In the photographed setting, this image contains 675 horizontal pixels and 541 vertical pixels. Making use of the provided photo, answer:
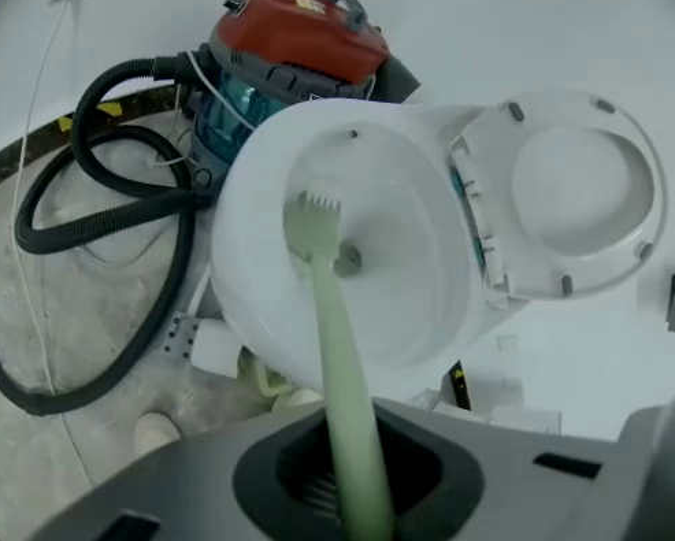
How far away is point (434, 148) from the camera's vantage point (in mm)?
339

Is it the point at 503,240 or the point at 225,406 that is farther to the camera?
the point at 225,406

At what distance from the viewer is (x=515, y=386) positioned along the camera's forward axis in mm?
714

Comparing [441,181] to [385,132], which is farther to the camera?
[441,181]

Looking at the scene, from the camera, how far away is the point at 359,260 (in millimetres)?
493

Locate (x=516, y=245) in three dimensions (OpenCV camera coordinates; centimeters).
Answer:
(32.2, -5.5, 30.2)

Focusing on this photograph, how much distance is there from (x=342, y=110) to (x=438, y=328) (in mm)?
345

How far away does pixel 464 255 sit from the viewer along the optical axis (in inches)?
13.77

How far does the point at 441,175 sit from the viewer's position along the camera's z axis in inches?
13.24

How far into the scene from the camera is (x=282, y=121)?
0.534 feet

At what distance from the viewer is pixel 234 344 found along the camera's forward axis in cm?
38.8

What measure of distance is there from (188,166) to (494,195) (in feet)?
2.226

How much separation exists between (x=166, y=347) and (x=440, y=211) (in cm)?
63.7

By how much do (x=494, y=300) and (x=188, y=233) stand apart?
2.209 ft

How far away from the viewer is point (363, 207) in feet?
1.306

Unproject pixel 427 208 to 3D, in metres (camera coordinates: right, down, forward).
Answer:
(0.175, -0.125, 0.383)

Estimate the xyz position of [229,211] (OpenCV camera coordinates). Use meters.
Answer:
(-0.076, -0.043, 0.137)

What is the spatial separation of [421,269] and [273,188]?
12.87 inches

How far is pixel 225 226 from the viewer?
137mm

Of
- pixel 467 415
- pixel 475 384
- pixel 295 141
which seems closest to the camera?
pixel 295 141

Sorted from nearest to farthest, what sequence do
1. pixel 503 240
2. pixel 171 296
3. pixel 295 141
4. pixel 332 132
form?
1. pixel 295 141
2. pixel 332 132
3. pixel 503 240
4. pixel 171 296

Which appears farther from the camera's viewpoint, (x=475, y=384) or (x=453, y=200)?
(x=475, y=384)

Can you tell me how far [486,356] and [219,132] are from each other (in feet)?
4.163
